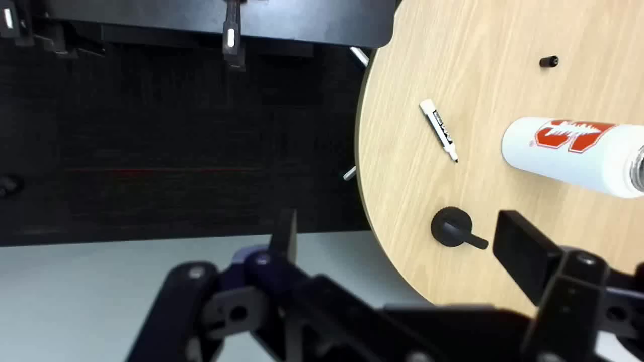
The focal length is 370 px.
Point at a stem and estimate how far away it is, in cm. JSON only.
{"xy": [452, 227], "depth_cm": 59.6}
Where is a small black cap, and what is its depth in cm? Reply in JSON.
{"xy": [548, 61], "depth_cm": 59.9}
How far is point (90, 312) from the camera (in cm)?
76.4
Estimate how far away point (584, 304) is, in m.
0.088
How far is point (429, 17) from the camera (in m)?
0.560
